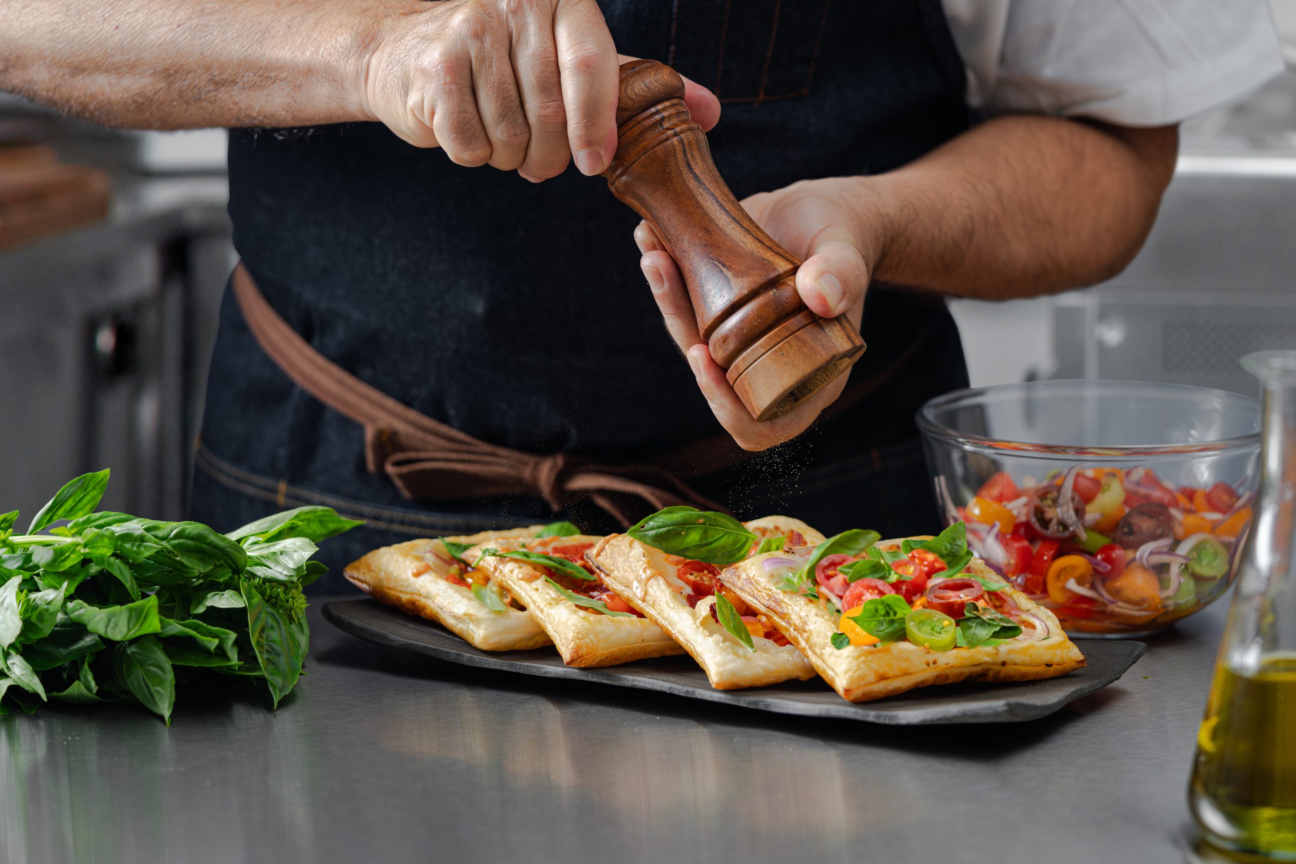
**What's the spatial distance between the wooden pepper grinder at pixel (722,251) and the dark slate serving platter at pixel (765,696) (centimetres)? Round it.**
19 cm

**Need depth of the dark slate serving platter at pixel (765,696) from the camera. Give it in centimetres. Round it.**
74 cm

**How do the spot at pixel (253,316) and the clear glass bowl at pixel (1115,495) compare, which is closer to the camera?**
The clear glass bowl at pixel (1115,495)

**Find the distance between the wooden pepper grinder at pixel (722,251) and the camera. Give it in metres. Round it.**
0.77 m

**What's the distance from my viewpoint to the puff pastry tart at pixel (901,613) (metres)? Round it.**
0.75 m

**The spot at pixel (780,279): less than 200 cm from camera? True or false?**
True

